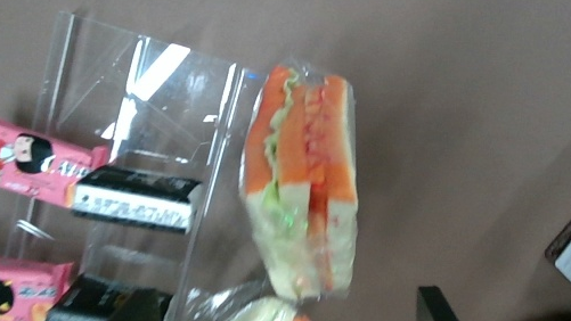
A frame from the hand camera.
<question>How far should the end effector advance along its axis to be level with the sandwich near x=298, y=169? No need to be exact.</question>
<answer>0.03m</answer>
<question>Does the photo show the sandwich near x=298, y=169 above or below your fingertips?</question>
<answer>above</answer>
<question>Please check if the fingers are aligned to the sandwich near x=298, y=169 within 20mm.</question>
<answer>no</answer>
